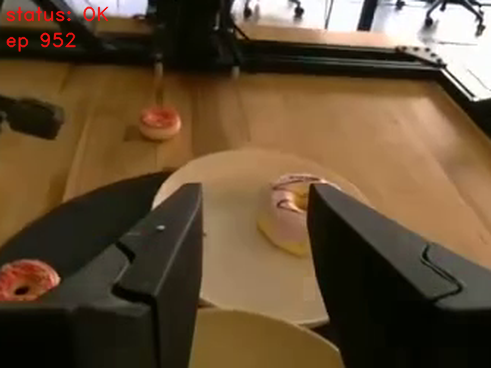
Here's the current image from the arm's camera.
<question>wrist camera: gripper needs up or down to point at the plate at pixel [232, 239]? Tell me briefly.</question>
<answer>Down.</answer>
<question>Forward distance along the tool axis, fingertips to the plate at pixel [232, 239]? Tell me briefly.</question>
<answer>Still 247mm.</answer>
